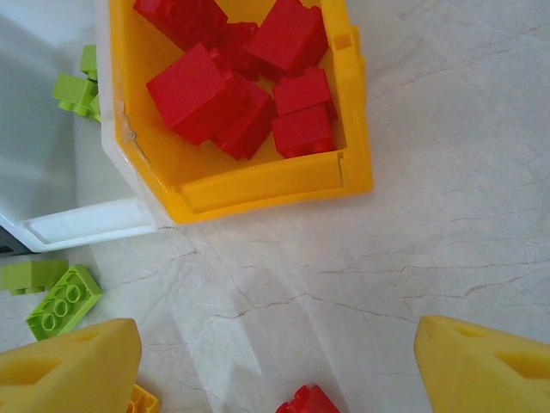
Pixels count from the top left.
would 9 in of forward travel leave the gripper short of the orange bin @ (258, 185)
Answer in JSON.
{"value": false}

